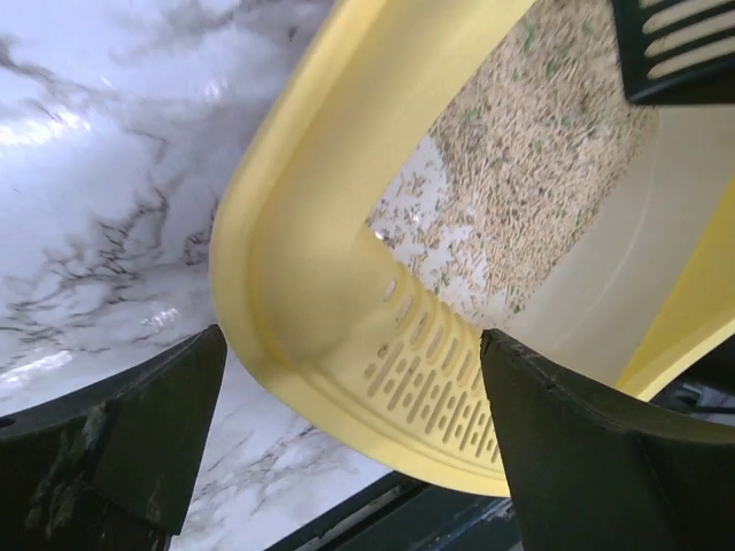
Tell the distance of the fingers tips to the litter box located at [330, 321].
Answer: About 11 mm.
